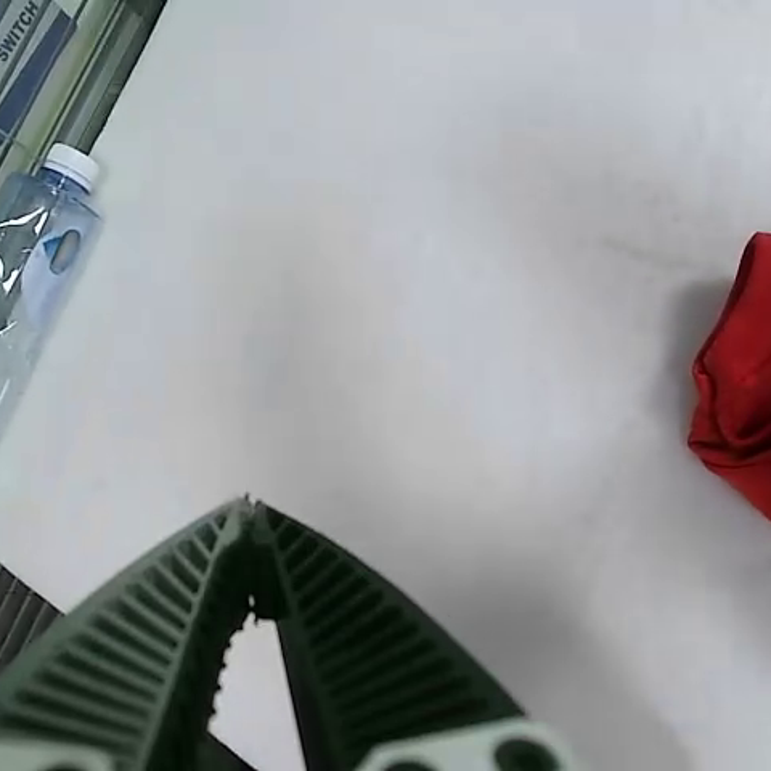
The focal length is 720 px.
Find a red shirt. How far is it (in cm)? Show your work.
Location: (760, 387)
Edges: (747, 244), (747, 498)
Span in the image = 498 − 244 = 254 px
Physical span ≈ 8.8 cm
Distance = focal length × physical span ÷ span in the image = 720 × 8.8 ÷ 254 = 24.9 cm
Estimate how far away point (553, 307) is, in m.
0.315
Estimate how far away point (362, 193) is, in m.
0.383
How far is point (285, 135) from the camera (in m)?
0.423
